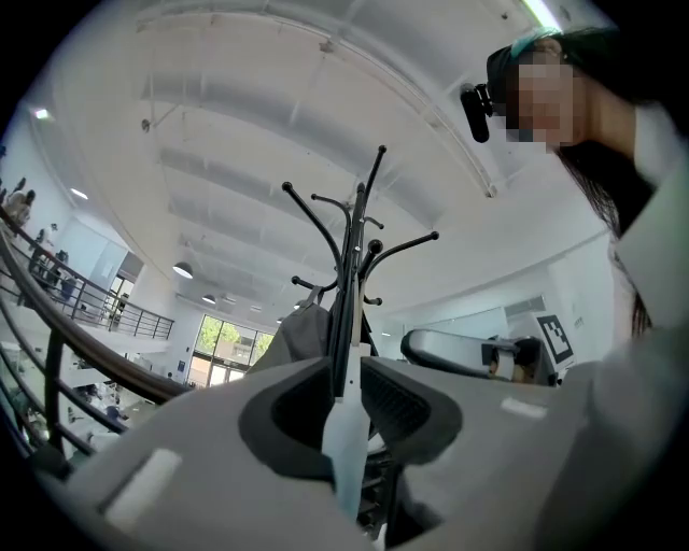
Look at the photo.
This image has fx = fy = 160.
Query: Which of these two is further from the camera: the surface at (226,329), the surface at (392,353)? Answer in JSON.
Result: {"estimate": "surface at (226,329)"}
Query: Of the surface at (482,273) and the surface at (378,191), which sits deeper in the scene? Answer in JSON.
Result: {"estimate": "surface at (378,191)"}
Query: Taking 8.5m as the threshold, is the surface at (299,269) beyond it from the camera? Answer in JSON.
Result: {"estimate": false}
Query: Which is farther away in this picture, the surface at (457,203) or the surface at (403,284)? Answer in JSON.
Result: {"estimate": "surface at (403,284)"}
Query: Give an estimate of the distance between the surface at (226,329) and the surface at (457,203). In meters, please. Answer in JSON.
Result: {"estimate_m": 8.08}
